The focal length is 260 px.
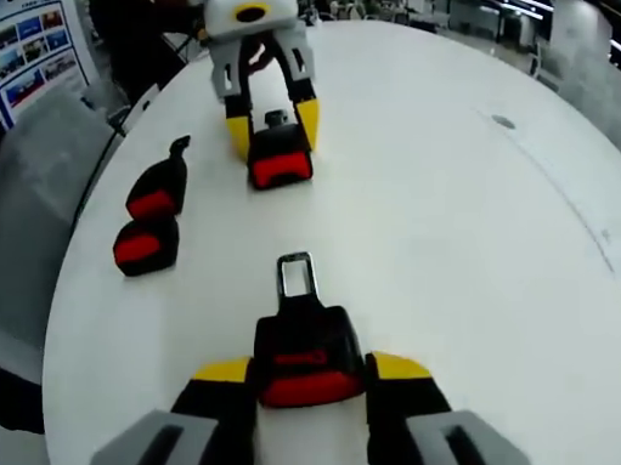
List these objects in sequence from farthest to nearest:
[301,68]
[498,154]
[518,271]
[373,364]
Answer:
[498,154], [301,68], [518,271], [373,364]

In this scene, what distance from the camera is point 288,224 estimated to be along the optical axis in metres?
0.19

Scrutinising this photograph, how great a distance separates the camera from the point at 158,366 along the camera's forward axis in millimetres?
125

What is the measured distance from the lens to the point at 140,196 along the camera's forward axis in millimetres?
180

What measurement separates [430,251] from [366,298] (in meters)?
0.06

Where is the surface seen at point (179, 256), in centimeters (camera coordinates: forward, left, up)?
(17.8, 10.0, -1.8)

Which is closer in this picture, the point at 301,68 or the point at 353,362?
the point at 353,362

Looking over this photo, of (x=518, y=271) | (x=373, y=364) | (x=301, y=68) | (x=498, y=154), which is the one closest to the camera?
(x=373, y=364)

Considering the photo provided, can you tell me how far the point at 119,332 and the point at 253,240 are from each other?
0.414 ft

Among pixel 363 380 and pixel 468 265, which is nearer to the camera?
pixel 363 380

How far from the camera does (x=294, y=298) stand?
0.447ft

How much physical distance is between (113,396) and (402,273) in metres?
0.21

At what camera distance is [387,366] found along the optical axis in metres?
0.09

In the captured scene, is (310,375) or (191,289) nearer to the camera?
(310,375)

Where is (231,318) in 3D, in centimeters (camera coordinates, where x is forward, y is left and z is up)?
(14.4, 4.8, -5.2)

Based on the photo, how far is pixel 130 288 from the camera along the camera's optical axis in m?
0.16

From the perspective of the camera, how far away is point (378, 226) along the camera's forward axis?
6.97 inches

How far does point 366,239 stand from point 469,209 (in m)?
0.10

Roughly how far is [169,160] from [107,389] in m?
0.21

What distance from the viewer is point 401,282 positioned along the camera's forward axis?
0.489ft

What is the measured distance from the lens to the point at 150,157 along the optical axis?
28.6 centimetres

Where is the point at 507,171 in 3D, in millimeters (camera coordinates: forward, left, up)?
(207, -208, 67)

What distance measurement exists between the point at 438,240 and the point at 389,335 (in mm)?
77
